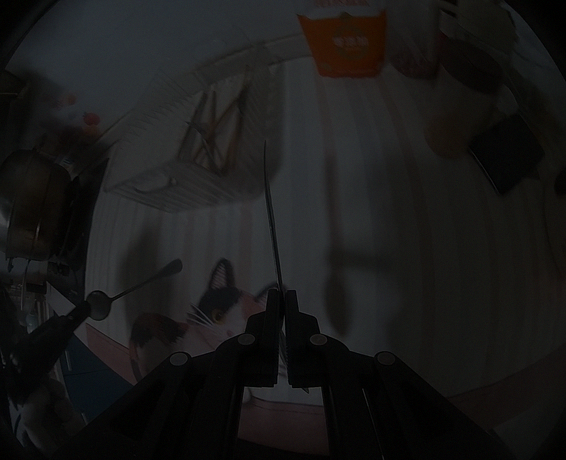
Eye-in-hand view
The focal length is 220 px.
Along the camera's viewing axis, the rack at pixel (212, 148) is 10.5 inches out.
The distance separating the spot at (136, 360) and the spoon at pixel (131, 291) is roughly 4.5 inches.
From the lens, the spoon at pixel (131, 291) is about 10.9 inches away.
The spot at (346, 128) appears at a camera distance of 8.4 inches.
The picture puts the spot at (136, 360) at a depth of 9.9 inches.
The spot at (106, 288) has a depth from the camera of 12.3 inches.
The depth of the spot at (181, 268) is 9.7 inches.
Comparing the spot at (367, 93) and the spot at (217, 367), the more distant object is the spot at (367, 93).
